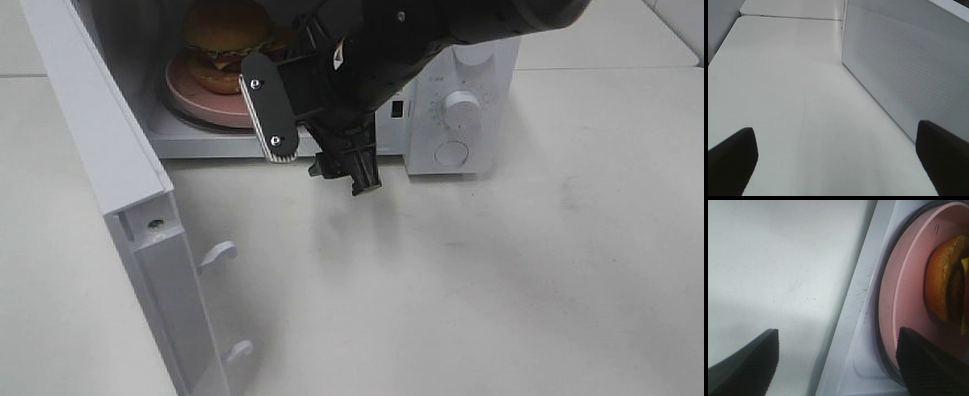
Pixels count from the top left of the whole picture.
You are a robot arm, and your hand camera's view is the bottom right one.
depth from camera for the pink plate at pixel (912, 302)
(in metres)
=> 0.236 m
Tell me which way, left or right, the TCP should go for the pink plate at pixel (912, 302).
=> right
